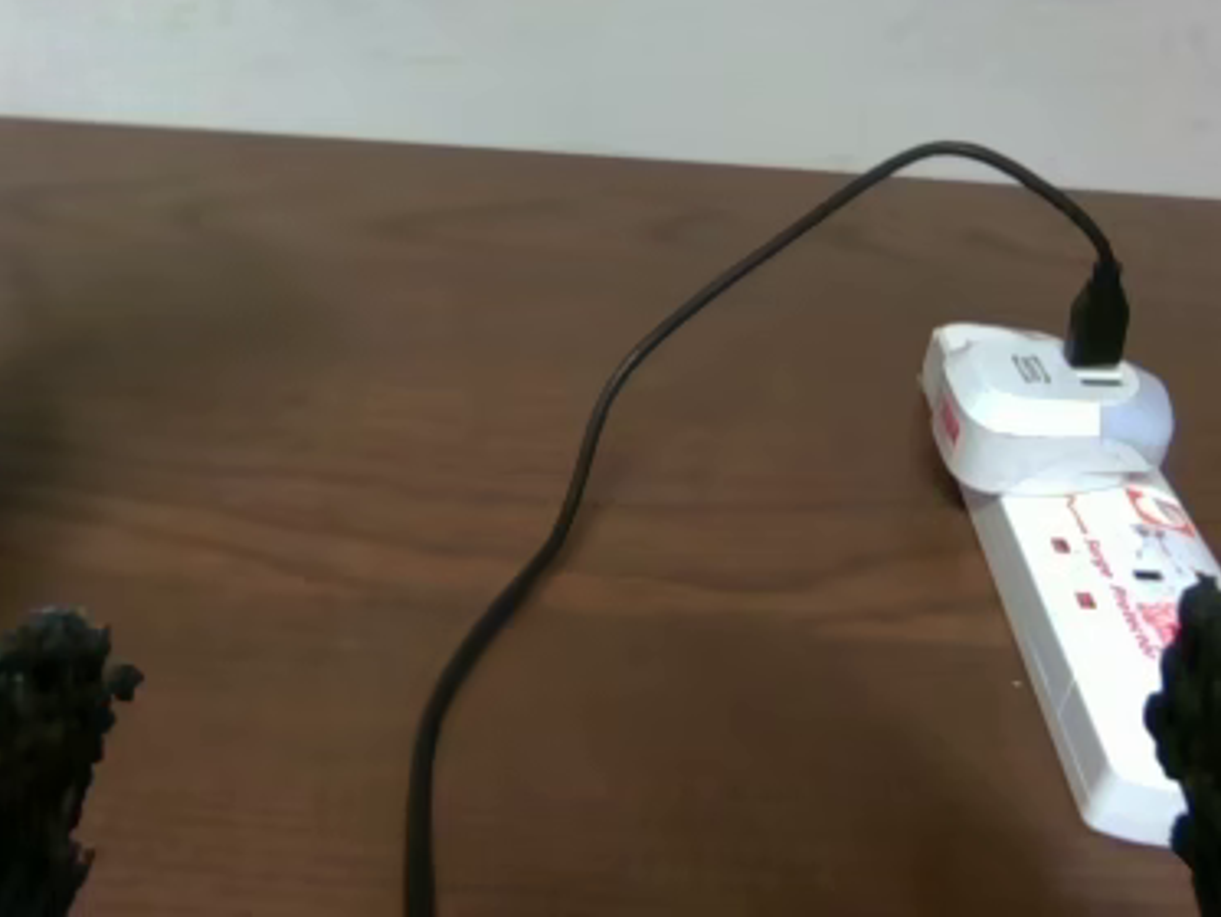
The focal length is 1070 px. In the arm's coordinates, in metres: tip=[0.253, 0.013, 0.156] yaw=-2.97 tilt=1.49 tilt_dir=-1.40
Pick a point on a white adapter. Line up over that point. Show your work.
White adapter: pixel (1052, 430)
Going straight down, the gripper lands: below the picture
Offset right in the picture ≈ 0.140 m
Offset up in the picture ≈ 0.205 m
Picture right, in the arm's axes = (cos(yaw), sin(yaw)) = (cos(-2.97), sin(-2.97)) = (-0.985, -0.171)
Picture up, in the arm's axes = (-sin(yaw), cos(yaw)) = (0.171, -0.985)
Move = offset right × picture right + offset up × picture up = 0.140 × (-0.985, -0.171) + 0.205 × (0.171, -0.985) = (-0.103, -0.226) m
Target = tip + move = (0.253, 0.013) + (-0.103, -0.226) = (0.150, -0.213) m
Distance to move = √((-0.103)² + (-0.226)²) = 0.248 m
Lined up before moving (within 0.02 m)? 0.248 ≥ 0.02, so no
